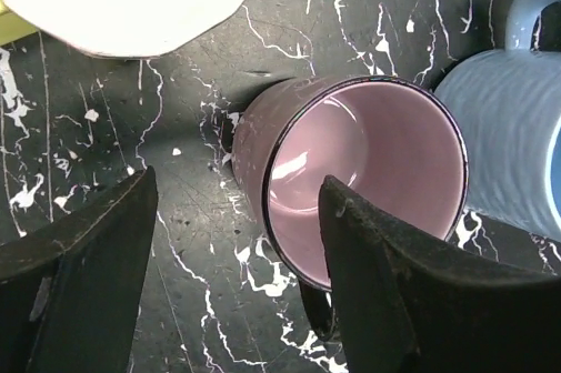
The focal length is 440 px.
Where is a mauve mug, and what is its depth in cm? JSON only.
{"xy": [376, 132], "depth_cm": 22.6}
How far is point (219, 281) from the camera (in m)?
0.256
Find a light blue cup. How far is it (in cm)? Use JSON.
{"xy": [527, 108], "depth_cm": 20.0}
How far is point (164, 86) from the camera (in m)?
0.234
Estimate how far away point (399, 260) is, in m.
0.075
